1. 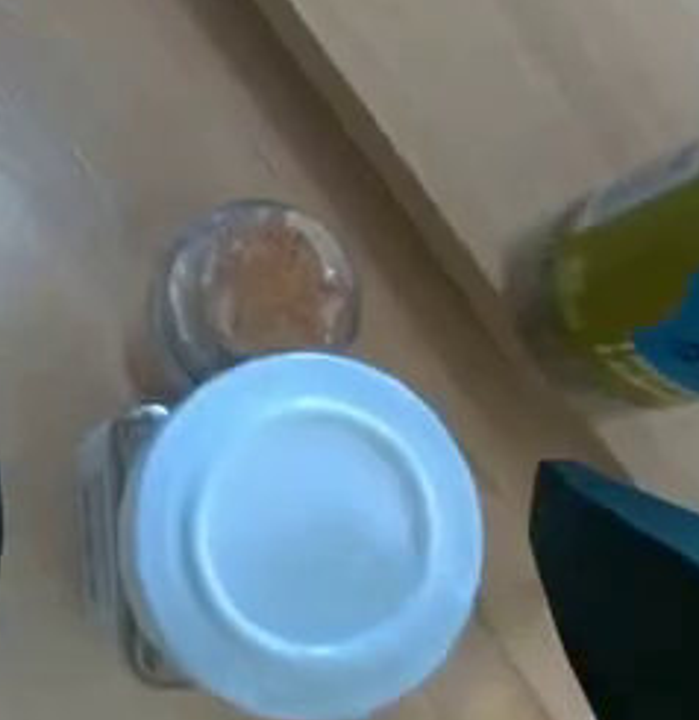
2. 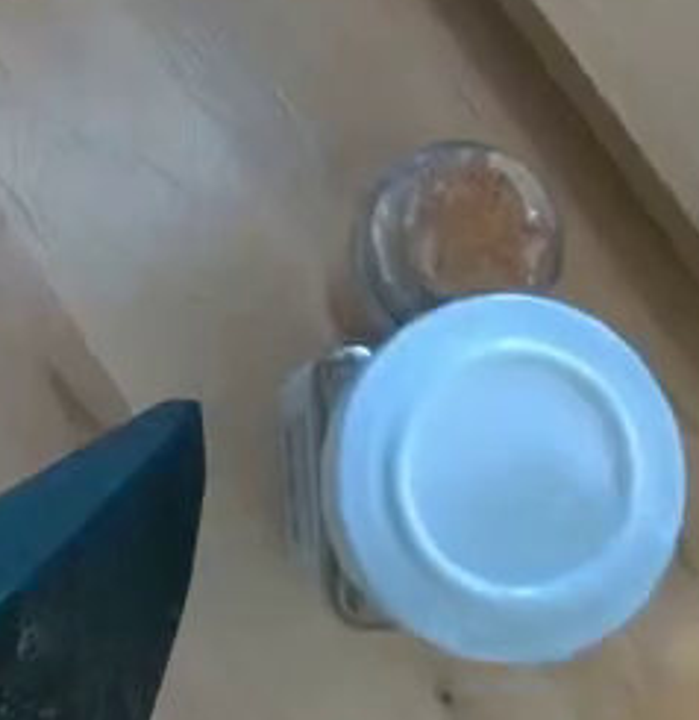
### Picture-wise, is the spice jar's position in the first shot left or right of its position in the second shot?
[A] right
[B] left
B

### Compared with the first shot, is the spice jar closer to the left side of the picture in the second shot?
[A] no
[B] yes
A

